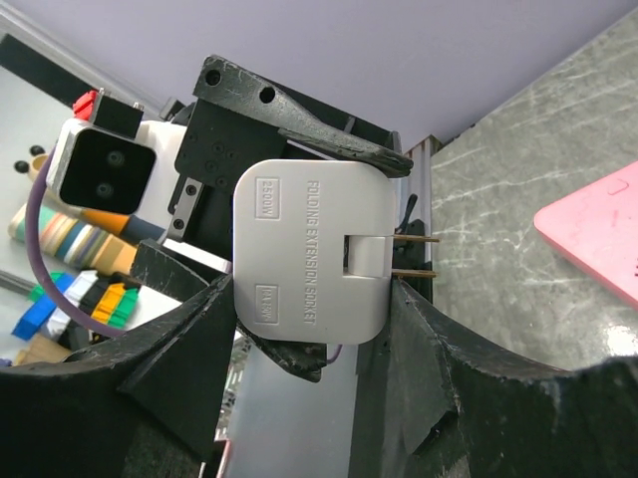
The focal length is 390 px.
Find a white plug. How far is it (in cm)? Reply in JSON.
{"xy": [297, 208], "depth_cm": 13.4}
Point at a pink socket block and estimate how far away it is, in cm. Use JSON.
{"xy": [590, 226], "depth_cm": 32.1}
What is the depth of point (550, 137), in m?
0.467
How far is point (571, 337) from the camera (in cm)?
33.1
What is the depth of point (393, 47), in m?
0.592
